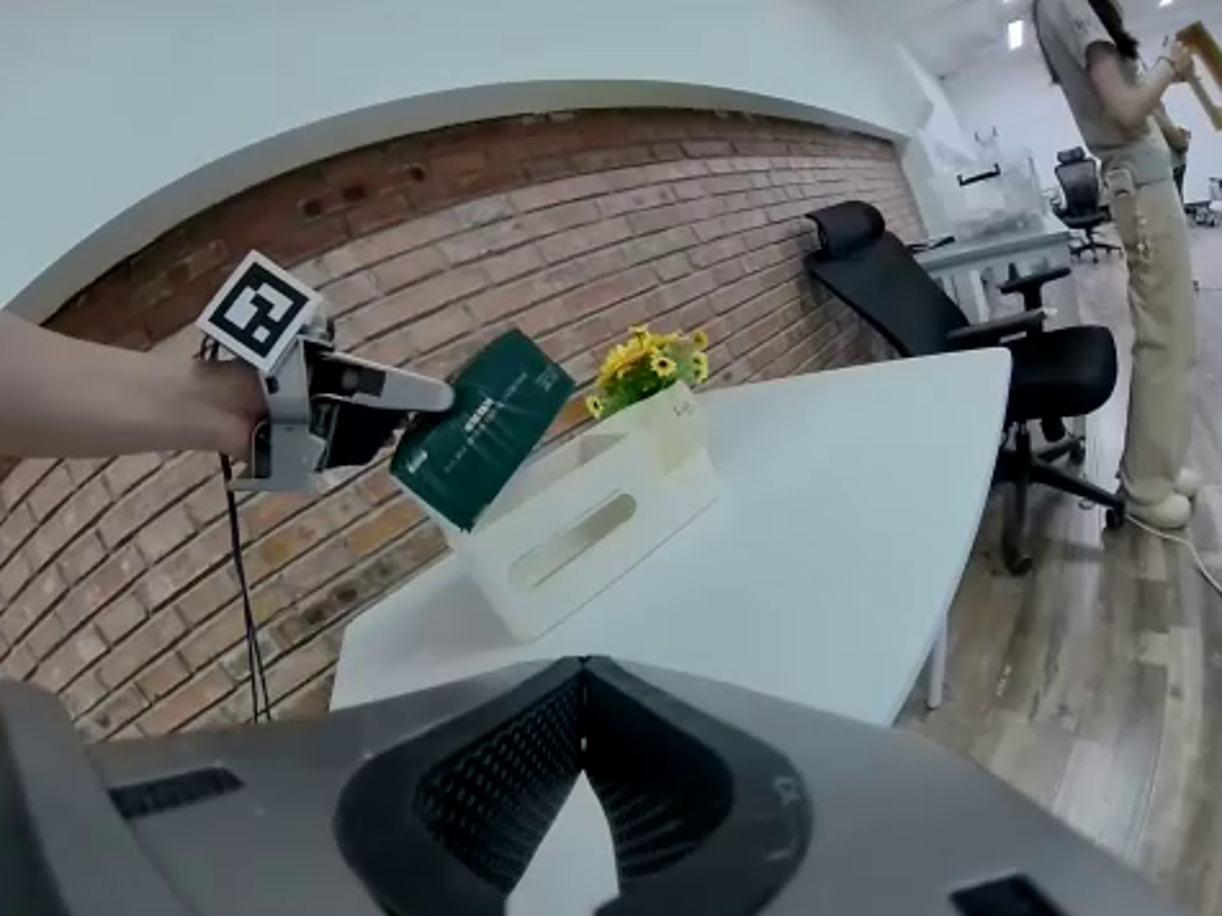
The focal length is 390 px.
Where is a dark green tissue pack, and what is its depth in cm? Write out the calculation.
Pixel: (461, 456)
Opposite edges: (423, 498), (541, 352)
Size in pixels = √((541 - 423)² + (498 - 352)²) = 188 px
Actual size ≈ 15.5 cm
Distance from the camera = focal length · actual size / size in pixels = 390 · 15.5 / 188 = 32.2 cm
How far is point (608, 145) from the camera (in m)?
0.729
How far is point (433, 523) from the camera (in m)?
0.612
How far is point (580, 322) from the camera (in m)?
0.718
